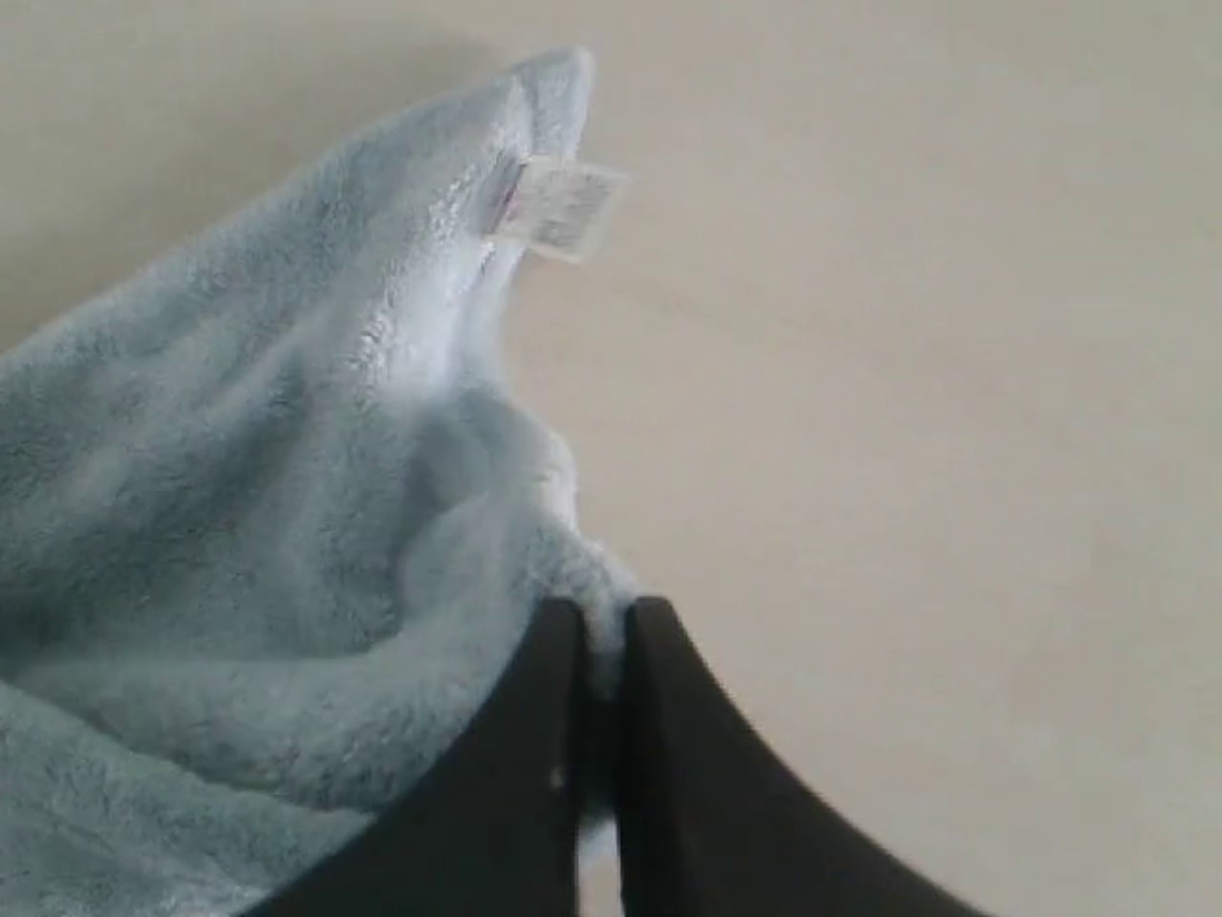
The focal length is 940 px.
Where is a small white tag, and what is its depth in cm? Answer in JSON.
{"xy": [558, 207], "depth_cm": 33.3}
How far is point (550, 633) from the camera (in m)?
0.105
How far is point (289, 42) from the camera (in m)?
0.345
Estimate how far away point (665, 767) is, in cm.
8.0
